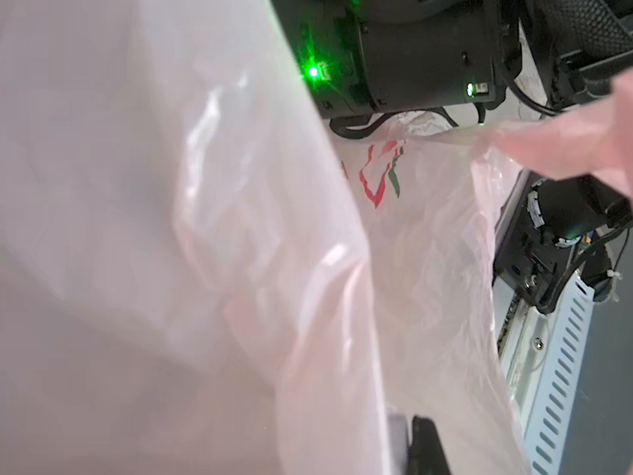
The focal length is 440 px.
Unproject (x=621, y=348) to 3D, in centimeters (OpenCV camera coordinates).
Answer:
(30.6, 10.7, 39.3)

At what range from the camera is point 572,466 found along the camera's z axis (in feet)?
1.091

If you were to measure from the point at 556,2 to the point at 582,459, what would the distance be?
0.359 meters

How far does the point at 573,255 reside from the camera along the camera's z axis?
1.325ft

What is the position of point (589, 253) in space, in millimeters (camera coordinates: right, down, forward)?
(291, 18, 418)

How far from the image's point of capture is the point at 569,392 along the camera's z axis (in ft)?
1.165

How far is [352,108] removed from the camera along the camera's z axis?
177 millimetres

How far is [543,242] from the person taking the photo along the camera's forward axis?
390mm

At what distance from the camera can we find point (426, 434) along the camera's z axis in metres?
0.086

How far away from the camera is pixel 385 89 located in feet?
0.533

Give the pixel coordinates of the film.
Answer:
(69, 127)

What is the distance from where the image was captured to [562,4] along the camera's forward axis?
0.115 meters
